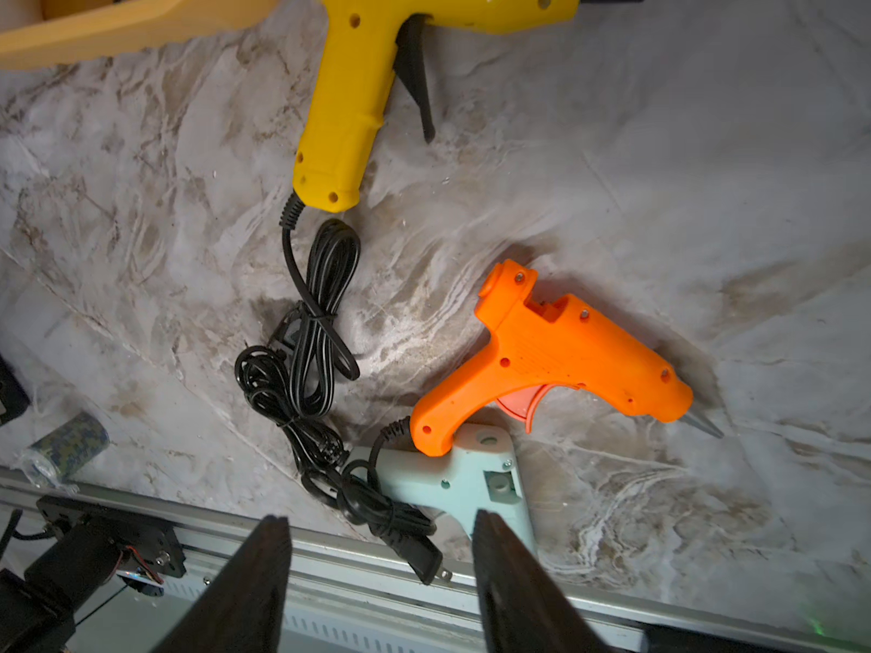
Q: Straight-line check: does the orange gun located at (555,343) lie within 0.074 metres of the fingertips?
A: no
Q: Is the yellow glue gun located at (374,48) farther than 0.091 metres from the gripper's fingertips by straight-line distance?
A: yes
